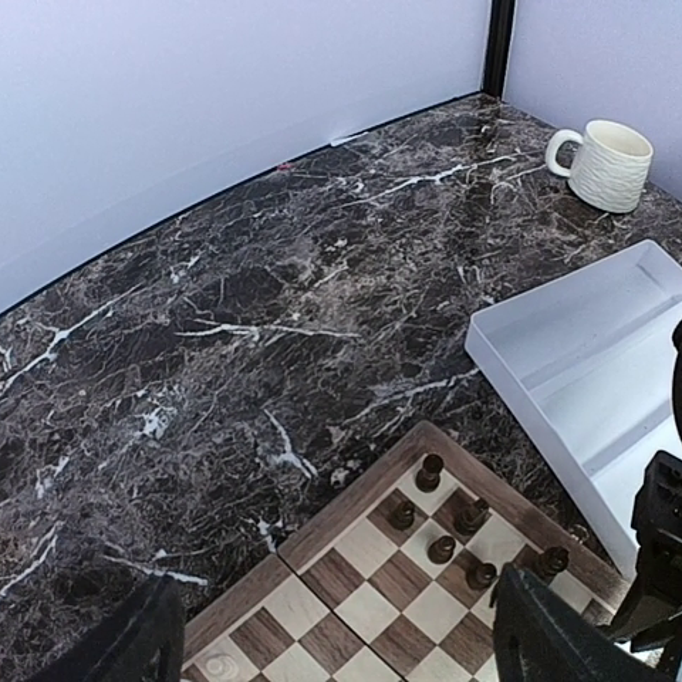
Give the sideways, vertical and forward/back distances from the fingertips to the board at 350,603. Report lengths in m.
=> 0.011 m right, then 0.169 m down, then 0.120 m forward
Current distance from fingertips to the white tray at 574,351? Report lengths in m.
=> 0.381 m
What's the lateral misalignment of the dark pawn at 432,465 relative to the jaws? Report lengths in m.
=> 0.065 m right
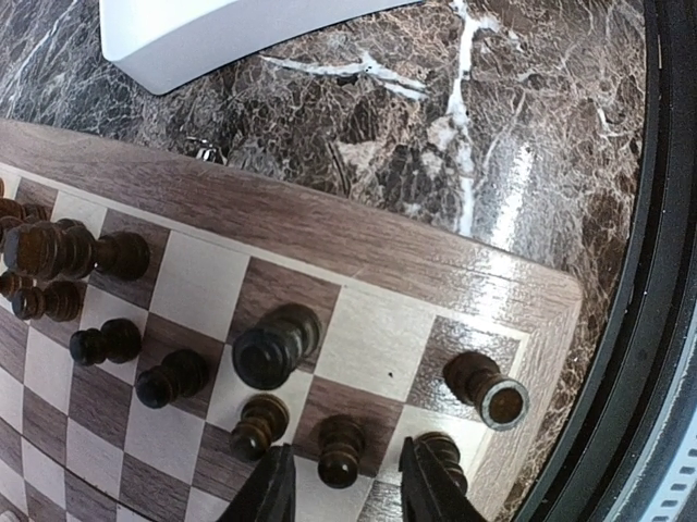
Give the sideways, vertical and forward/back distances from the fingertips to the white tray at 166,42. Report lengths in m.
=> 0.067 m left, then 0.116 m up, then 0.072 m forward
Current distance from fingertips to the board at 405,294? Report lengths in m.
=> 0.052 m
